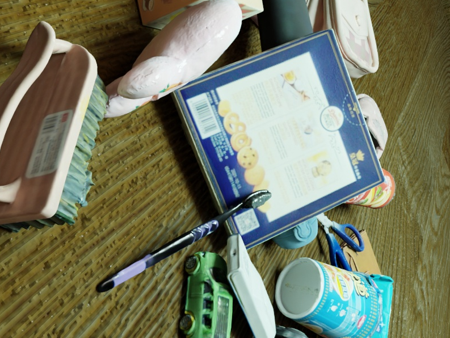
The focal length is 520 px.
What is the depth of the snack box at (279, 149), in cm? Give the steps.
Opposite edges: (247, 58), (310, 219)
Actual span parallel to the image plane ≈ 18.3 cm
Apparent span = √((310 - 247)² + (219 - 58)²) = 173 px
Depth = focal length × actual span / apparent span = 520 × 18.3 / 173 = 55.0 cm
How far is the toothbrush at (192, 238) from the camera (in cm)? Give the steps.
Opposite edges: (96, 289), (268, 192)
Actual span parallel to the image plane ≈ 17.5 cm
Apparent span = √((268 - 96)² + (289 - 192)²) = 197 px
Depth = focal length × actual span / apparent span = 520 × 17.5 / 197 = 46.2 cm
